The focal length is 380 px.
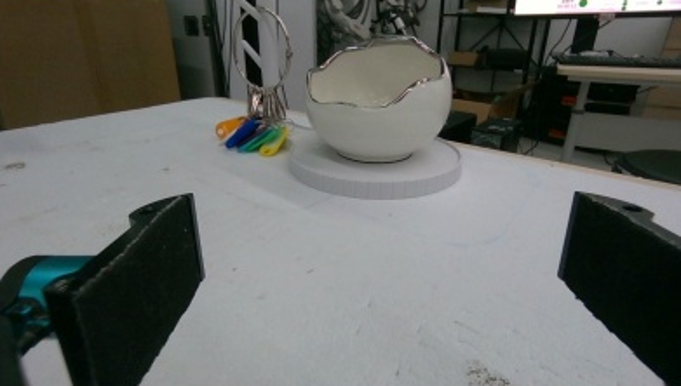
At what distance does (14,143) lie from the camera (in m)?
0.45

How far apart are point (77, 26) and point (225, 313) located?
1.43 m

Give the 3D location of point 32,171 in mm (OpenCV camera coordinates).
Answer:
(-301, -21, 365)

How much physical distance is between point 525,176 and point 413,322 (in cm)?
23.2

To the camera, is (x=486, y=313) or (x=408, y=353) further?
(x=486, y=313)

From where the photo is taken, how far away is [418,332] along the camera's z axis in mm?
172

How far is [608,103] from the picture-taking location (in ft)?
7.21

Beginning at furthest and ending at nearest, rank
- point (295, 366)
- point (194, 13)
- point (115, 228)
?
1. point (194, 13)
2. point (115, 228)
3. point (295, 366)

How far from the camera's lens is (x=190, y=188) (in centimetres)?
32.3

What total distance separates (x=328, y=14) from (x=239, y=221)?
229.4cm

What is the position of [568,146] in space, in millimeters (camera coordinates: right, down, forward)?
(964, -195, 1593)

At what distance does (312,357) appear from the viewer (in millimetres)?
160

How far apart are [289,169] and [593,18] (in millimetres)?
1575

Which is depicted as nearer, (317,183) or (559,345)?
(559,345)

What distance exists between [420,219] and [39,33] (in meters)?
1.39

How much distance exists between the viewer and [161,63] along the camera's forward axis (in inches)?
59.23

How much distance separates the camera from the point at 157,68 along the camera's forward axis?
4.891 ft

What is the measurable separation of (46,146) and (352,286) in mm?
433

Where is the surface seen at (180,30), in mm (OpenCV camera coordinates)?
(-845, -860, 1985)

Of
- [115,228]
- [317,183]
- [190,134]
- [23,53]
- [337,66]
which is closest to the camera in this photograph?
[115,228]

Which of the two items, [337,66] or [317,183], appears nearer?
[317,183]

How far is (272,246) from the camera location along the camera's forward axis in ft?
0.79

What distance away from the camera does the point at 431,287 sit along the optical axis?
0.661 ft
